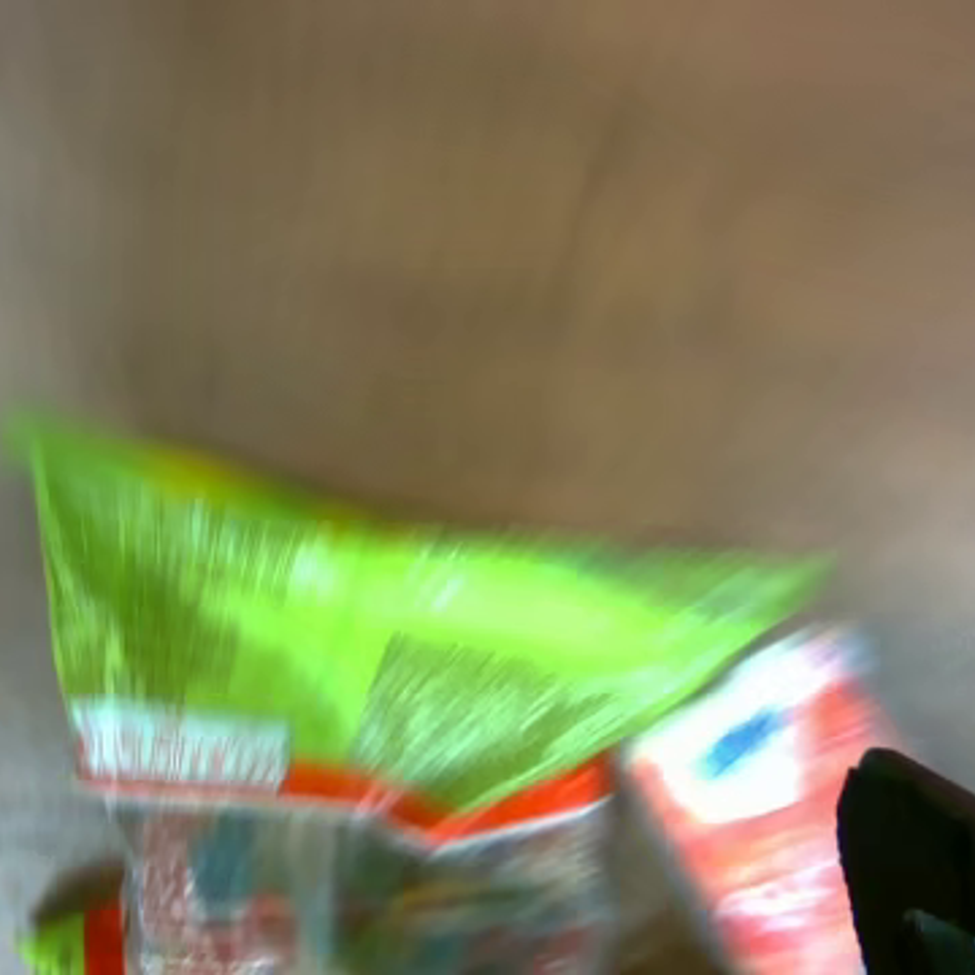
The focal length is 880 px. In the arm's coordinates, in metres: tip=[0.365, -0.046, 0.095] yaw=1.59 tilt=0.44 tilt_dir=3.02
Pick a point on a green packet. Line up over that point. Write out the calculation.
Green packet: pixel (348, 651)
Spot straight below the gripper: (372, 647)
Gap right in the picture ≈ -0.004 m
Gap up in the picture ≈ -0.001 m
Picture right, in the arm's axes = (cos(yaw), sin(yaw)) = (cos(1.59), sin(1.59)) = (-0.019, 1.000)
Picture up, in the arm's axes = (-sin(yaw), cos(yaw)) = (-1.000, -0.019)
Move = gap right × picture right + gap up × picture up = -0.004 × (-0.019, 1.000) + (-0.001) × (-1.000, -0.019) = (0.001, -0.004) m
Target = tip + move = (0.365, -0.046) + (0.001, -0.004) = (0.366, -0.050) m
Distance to move = √(0.001² + (-0.004)²) = 0.004 m
Lined up before moving (within 0.02 m)? 0.004 < 0.02, so yes
